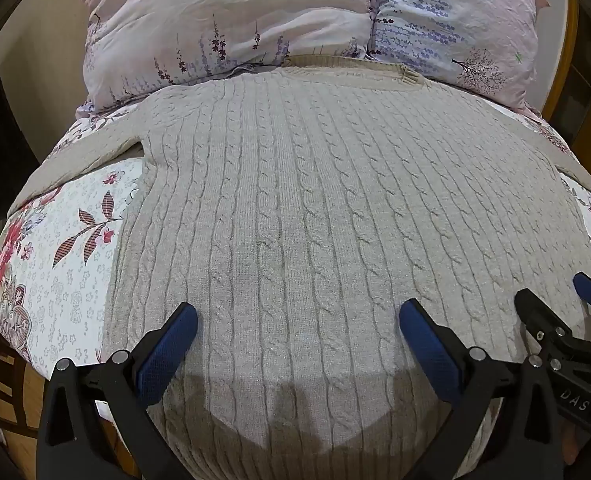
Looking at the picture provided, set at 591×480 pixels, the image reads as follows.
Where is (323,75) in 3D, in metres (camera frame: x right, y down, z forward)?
(0.039, -0.230, 0.282)

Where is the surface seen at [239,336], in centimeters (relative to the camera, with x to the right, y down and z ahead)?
(-2.5, 4.4, 10.2)

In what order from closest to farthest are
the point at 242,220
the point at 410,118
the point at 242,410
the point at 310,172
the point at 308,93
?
the point at 242,410
the point at 242,220
the point at 310,172
the point at 410,118
the point at 308,93

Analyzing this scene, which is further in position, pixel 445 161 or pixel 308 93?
pixel 308 93

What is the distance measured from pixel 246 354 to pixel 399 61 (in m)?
0.449

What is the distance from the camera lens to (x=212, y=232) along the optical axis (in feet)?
0.436

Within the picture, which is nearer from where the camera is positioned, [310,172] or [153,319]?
[153,319]

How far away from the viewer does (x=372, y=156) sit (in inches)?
6.72

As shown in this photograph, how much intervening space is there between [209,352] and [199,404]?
26 millimetres

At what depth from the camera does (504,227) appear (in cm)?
13.3

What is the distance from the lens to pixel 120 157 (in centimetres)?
20.0

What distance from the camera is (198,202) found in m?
0.147

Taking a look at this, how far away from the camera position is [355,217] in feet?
0.447

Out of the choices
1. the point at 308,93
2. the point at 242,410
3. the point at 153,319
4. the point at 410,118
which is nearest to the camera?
the point at 242,410

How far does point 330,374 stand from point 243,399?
39 mm

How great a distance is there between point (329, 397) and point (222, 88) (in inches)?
12.88

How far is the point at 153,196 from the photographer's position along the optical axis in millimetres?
153

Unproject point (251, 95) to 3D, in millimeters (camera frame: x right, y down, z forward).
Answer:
(-51, -165, 240)

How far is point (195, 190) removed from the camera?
0.504 ft

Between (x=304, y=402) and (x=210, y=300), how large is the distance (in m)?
0.064

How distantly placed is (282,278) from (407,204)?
0.091 meters

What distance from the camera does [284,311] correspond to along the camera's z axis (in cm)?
10.8

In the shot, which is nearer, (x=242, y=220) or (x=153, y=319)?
(x=153, y=319)
